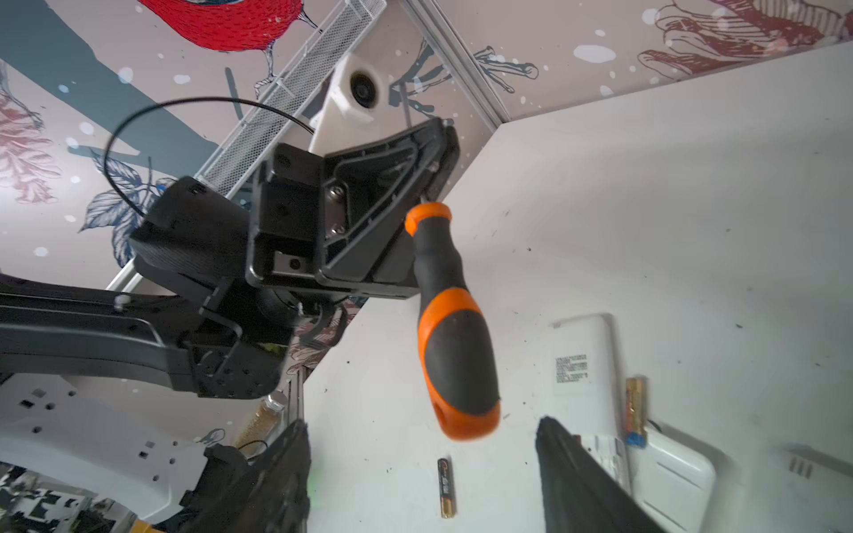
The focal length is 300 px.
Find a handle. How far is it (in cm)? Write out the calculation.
Location: (454, 332)
Opposite edges: (418, 328), (482, 314)
Size in the image = √((482 − 418)² + (328 − 314)²) = 66 px
Physical size ≈ 2.2 cm
Depth = focal length × physical size / size in the image = 300 × 2.2 / 66 = 10.0 cm
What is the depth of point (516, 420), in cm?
27.3
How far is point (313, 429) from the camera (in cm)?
51.3
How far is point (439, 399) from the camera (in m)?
0.095
